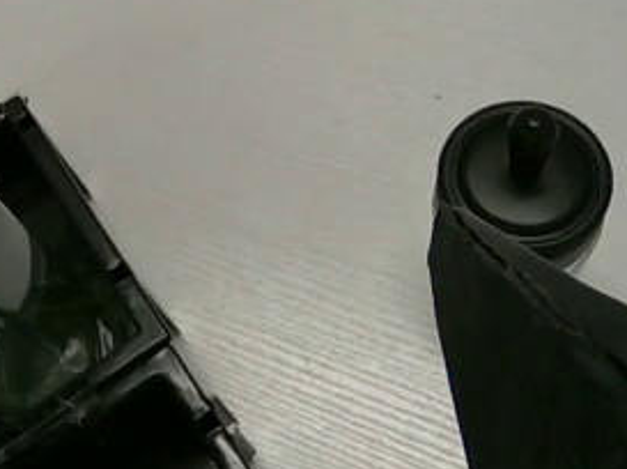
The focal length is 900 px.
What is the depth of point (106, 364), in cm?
35.0
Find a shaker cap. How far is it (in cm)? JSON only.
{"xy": [524, 175], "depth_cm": 31.4}
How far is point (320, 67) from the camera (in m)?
0.487
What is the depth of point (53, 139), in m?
0.497
